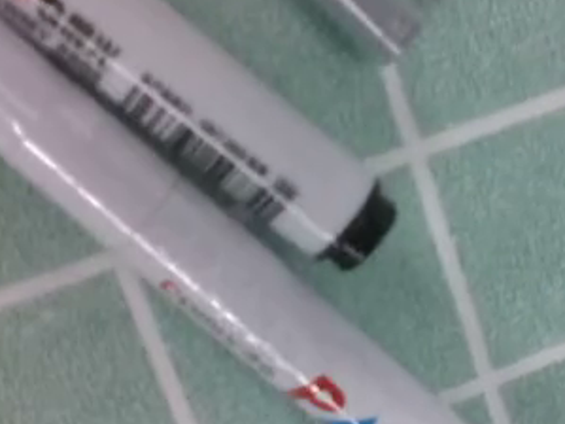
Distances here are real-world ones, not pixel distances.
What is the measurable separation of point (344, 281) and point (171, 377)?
0.098 feet

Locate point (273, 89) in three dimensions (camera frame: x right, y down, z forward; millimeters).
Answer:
(-1, -18, 169)

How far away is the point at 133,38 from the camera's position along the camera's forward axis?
0.156 metres

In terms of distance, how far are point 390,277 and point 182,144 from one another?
0.130ft

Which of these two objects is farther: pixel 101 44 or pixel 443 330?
pixel 443 330

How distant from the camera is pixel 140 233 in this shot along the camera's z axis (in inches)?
6.17

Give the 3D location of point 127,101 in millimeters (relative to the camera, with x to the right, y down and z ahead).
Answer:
(-20, -15, 156)

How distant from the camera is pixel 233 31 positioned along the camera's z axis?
0.167 meters

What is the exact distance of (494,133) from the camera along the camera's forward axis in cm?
17.4

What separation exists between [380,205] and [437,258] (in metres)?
0.020

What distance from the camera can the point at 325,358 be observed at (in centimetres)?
16.2

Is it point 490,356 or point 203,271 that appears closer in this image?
point 203,271

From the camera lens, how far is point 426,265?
0.175m

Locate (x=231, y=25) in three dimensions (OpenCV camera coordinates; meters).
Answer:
(-0.007, -0.026, 0.167)

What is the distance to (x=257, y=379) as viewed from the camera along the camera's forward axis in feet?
0.571

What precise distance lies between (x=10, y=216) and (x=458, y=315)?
0.068 meters

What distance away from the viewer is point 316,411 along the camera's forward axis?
0.164 m

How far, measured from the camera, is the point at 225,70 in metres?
0.157

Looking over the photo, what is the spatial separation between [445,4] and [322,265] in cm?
4.3

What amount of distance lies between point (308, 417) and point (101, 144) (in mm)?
53

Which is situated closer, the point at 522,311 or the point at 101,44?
the point at 101,44
